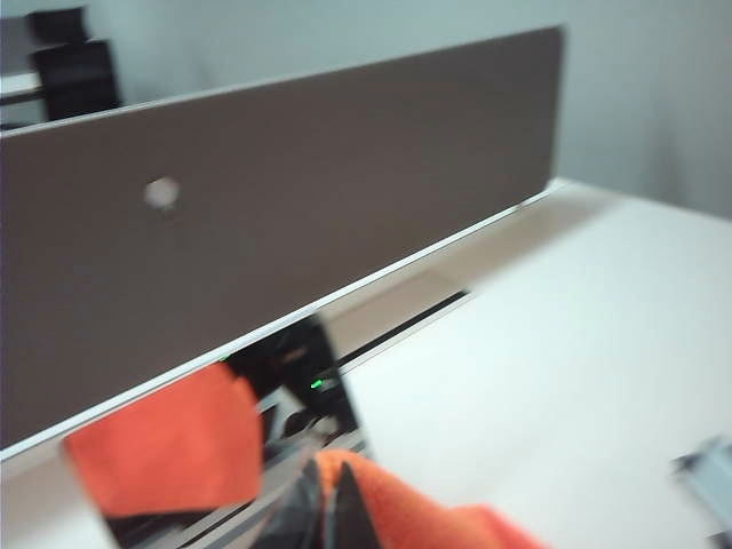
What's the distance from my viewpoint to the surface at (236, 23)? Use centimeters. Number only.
222.0
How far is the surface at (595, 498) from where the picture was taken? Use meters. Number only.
0.491
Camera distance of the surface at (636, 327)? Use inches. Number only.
27.9
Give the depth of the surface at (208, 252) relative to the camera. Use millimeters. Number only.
639
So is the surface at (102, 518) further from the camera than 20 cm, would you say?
Yes
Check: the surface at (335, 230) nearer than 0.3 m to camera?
No
